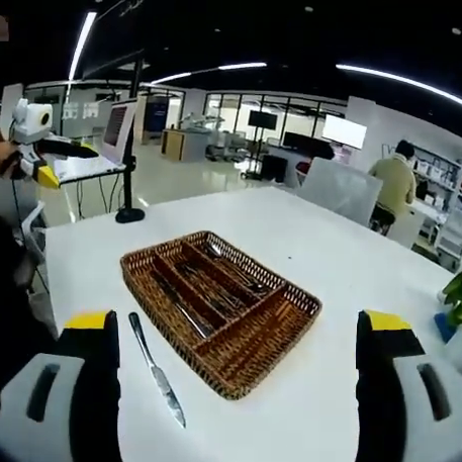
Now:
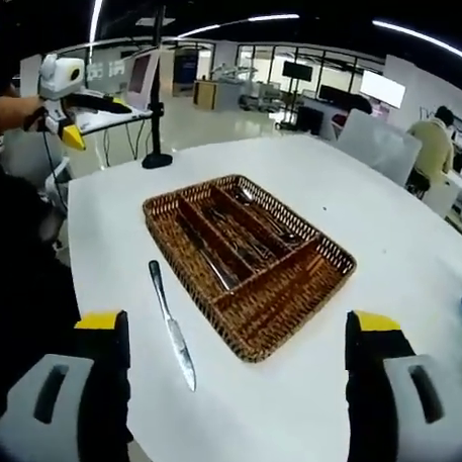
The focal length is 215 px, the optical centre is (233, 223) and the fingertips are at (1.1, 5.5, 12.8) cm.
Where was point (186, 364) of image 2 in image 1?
[173, 405]
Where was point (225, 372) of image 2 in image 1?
[210, 411]
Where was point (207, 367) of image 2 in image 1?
[193, 407]
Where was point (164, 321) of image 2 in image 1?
[148, 369]
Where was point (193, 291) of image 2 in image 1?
[173, 340]
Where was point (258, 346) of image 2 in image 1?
[238, 384]
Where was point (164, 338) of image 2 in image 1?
[149, 383]
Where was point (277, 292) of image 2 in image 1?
[250, 337]
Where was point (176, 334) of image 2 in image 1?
[160, 379]
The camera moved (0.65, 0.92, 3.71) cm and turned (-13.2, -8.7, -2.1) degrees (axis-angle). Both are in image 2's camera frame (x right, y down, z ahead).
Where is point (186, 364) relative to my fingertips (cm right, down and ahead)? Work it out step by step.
Same point in image 1: (173, 405)
Lens distortion: too large to triangulate
Depth ≈ 22.4 cm
Right of the camera ≈ -5.9 cm
Down from the camera ≈ 17.9 cm
From the fingertips = (right, down, depth) - fingertips = (-5.9, 17.9, 22.4) - (1.1, 5.5, 12.8) = (-7.0, 12.4, 9.6) cm
Would closing now pinch that exact spot? no
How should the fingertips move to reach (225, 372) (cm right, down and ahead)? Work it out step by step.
Same point in image 1: (210, 411)
Lens distortion: too large to triangulate
Depth ≈ 22.5 cm
Right of the camera ≈ -0.9 cm
Down from the camera ≈ 19.0 cm
From the fingertips = (right, down, depth) - fingertips = (-0.9, 19.0, 22.5) - (1.1, 5.5, 12.8) = (-2.0, 13.5, 9.7) cm
Would closing now pinch that exact spot? no
